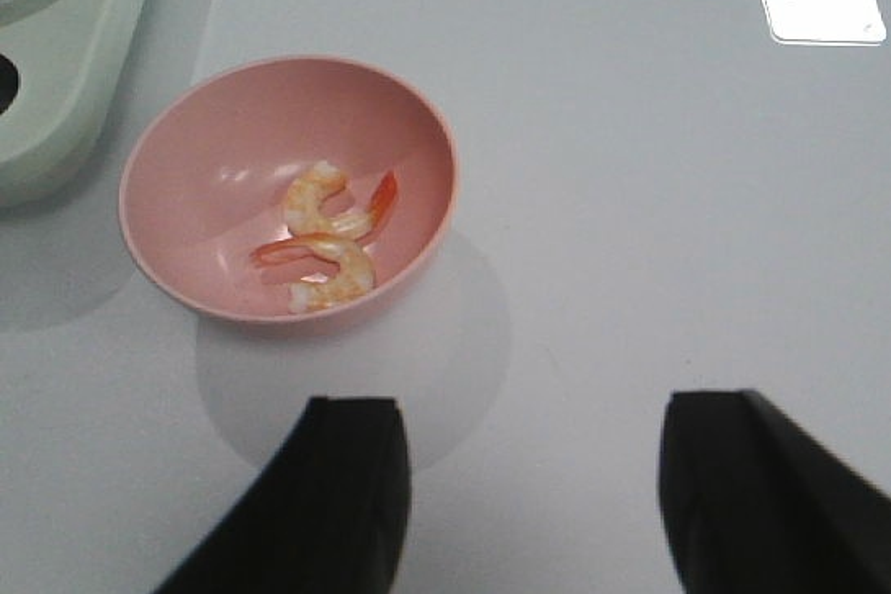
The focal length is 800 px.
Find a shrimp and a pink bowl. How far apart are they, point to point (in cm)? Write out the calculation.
Shrimp: pixel (311, 297), depth ≈ 34.6 cm
Pink bowl: pixel (208, 174), depth ≈ 35.8 cm
Difference in the image plane ≈ 7.2 cm
Depth difference = 35.8 − 34.6 = 1.2 cm
Distance = √(difference in the image plane² + depth difference²) = √(7.2² + 1.2²) = 7.3 cm
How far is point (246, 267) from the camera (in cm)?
35.9
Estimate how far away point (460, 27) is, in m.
0.46
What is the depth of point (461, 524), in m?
0.32
